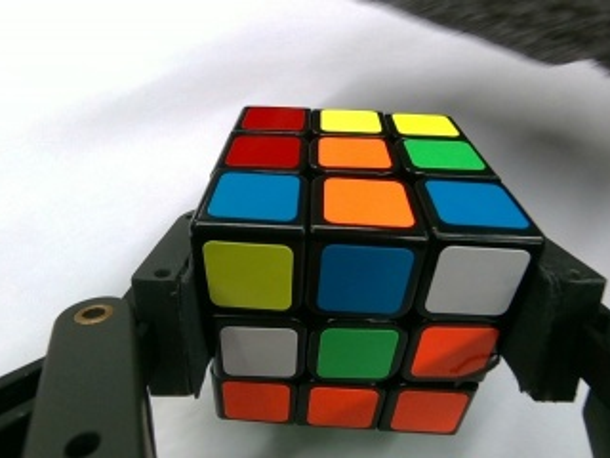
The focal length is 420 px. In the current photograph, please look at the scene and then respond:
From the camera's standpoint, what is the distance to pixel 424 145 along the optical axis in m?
0.08

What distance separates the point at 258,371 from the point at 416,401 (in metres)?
0.03

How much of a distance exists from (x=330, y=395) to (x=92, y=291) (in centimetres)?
9.6

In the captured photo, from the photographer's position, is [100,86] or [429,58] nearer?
[100,86]

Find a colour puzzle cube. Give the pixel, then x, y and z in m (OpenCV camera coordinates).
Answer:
(357, 277), at (0.008, 0.007, 0.062)

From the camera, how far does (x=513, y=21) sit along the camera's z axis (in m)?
0.15

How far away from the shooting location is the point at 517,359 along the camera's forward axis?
6.8 cm

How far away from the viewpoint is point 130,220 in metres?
0.16

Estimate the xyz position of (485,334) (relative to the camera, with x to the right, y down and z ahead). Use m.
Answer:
(0.030, 0.018, 0.069)

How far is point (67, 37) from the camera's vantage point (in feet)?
0.80

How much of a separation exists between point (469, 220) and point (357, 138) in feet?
0.10

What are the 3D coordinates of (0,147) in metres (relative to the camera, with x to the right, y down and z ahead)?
(-0.134, -0.036, 0.180)

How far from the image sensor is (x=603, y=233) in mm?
157

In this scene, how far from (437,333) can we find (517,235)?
2.0 centimetres

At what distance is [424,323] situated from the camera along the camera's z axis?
0.07 metres

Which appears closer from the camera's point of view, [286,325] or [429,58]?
[286,325]

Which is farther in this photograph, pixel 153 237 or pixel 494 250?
pixel 153 237

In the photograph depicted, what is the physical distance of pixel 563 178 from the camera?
17.6 cm
